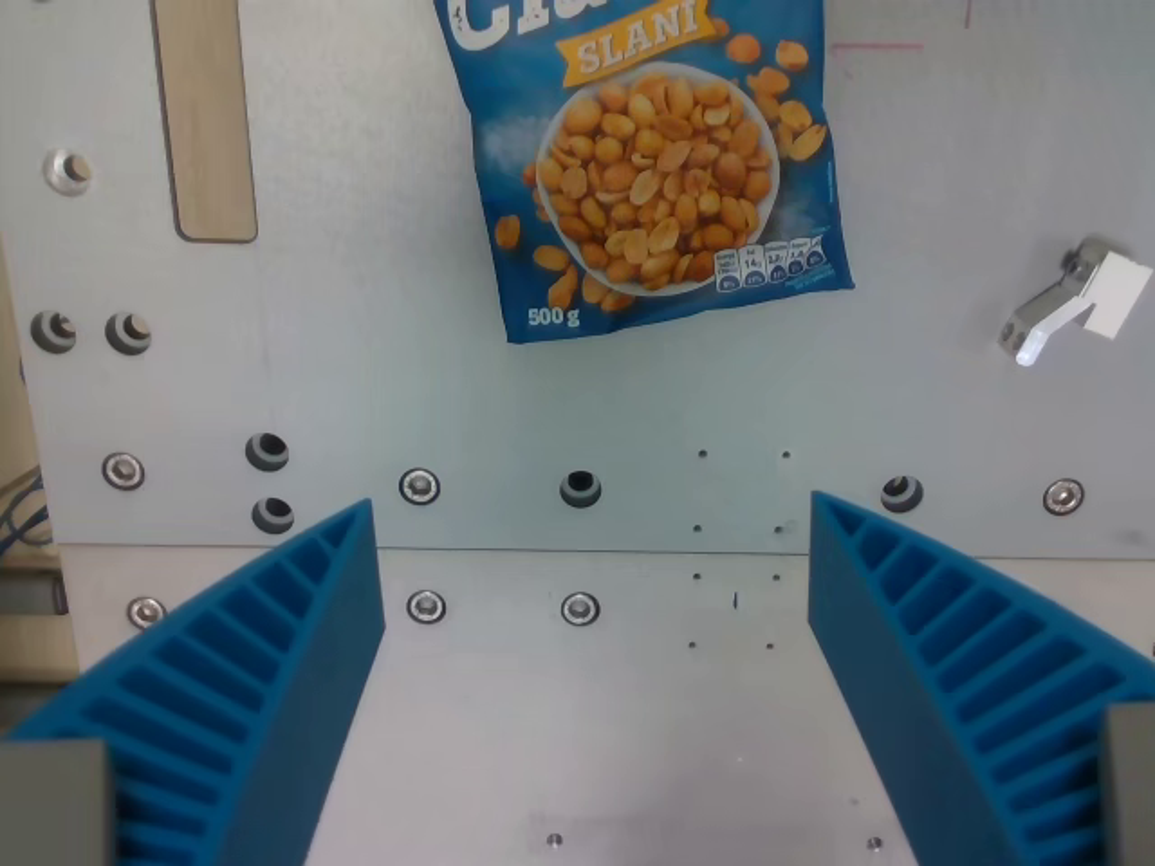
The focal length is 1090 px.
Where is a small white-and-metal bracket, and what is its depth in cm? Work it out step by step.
Pixel: (1074, 304)
Endpoints: (1051, 286), (1107, 339)
Apparent size = √((1107 - 1051)² + (339 - 286)²) = 77 px
True size ≈ 2.6 cm
Depth = focal length · true size / apparent size = 1090 · 2.6 / 77 = 36.8 cm
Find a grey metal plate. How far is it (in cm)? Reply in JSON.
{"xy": [542, 379], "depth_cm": 39.0}
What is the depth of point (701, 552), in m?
0.422
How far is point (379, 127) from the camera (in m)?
0.353
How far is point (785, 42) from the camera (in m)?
0.327
